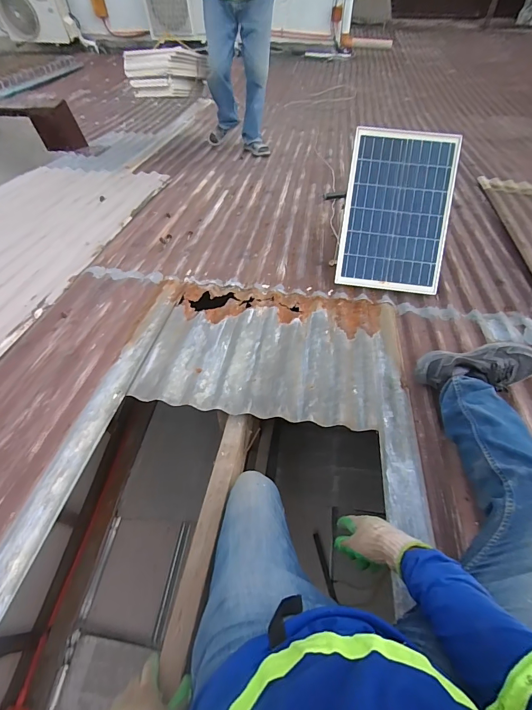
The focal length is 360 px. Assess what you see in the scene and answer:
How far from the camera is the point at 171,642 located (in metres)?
0.62

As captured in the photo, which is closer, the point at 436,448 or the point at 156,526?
the point at 436,448

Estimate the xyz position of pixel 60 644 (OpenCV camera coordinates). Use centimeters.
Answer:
(-82.0, 115.3, 145.1)

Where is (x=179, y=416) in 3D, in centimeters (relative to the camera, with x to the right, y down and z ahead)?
(-45.0, 32.1, 189.6)

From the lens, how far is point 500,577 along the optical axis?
1.605 feet

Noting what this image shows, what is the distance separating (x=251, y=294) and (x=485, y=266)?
0.98 metres

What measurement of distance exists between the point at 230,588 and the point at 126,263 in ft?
4.08

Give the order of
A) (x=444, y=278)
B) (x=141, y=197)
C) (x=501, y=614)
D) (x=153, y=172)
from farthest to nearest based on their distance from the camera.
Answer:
(x=153, y=172) → (x=141, y=197) → (x=444, y=278) → (x=501, y=614)

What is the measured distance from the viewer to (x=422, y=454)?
85.1 centimetres

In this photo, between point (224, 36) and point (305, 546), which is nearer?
point (305, 546)

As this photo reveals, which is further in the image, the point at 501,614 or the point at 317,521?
the point at 317,521

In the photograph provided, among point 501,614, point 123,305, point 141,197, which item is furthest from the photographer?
point 141,197

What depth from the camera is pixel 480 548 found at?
53.7 cm

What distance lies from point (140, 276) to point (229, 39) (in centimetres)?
164.2

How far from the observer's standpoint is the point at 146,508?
1771 mm

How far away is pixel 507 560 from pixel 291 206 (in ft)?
5.81

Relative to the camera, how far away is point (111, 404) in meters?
0.93

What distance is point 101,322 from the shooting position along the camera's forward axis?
1185 millimetres

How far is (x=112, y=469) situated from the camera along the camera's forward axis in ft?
5.83

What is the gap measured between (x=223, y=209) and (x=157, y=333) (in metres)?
0.99

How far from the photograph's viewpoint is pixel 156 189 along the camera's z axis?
2.02m

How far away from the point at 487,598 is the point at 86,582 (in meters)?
1.69

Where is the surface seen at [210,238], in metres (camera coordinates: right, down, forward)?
(-0.243, -0.512, 1.601)
